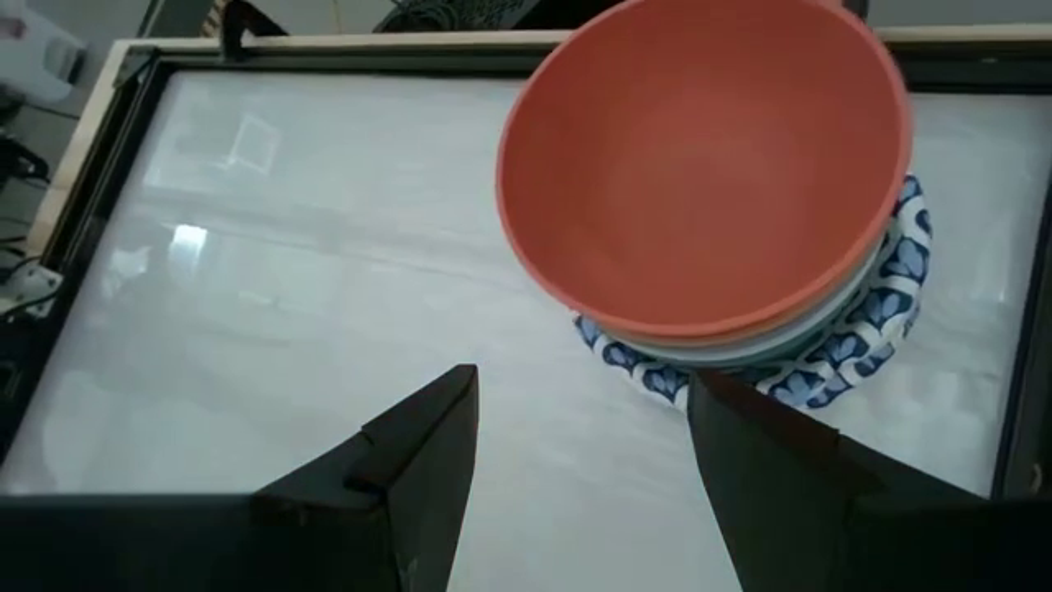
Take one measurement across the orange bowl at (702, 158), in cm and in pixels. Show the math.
True size ≈ 14.6 cm
Edges: (498, 168), (904, 168)
Apparent size = 904 − 498 = 406 px
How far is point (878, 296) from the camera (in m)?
0.245
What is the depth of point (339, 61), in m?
0.548
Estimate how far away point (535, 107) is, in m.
0.240
